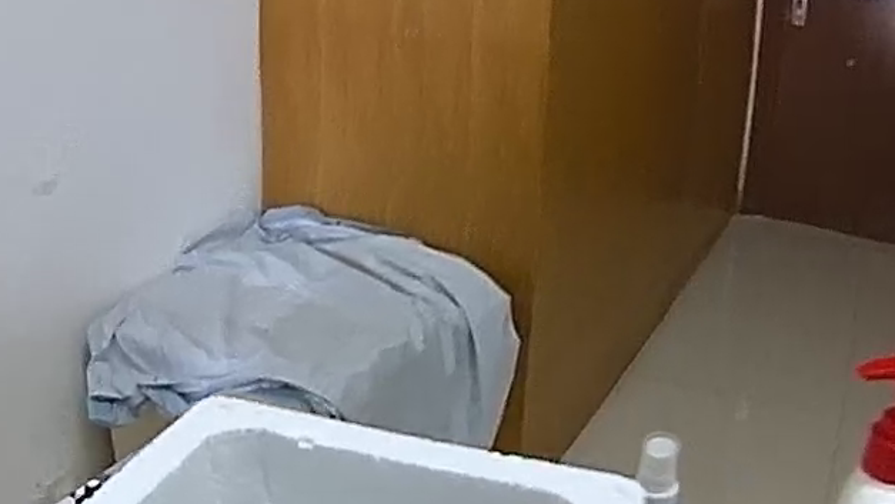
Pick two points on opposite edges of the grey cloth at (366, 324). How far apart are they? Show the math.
True size ~ 69.0 cm
Endpoints: (107, 311), (516, 333)
Size in the image = sqrt((516 - 107)**2 + (333 - 311)**2) = 410 px
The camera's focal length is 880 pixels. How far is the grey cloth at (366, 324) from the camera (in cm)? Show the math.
Distance from the camera = focal length * true size / size in the image = 880 * 69.0 / 410 = 148.1 cm
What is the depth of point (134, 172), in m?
1.42
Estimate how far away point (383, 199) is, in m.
1.62
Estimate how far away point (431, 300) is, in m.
1.43
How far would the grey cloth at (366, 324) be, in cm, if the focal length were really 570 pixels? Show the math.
Distance from the camera = focal length * true size / size in the image = 570 * 69.0 / 410 = 95.9 cm
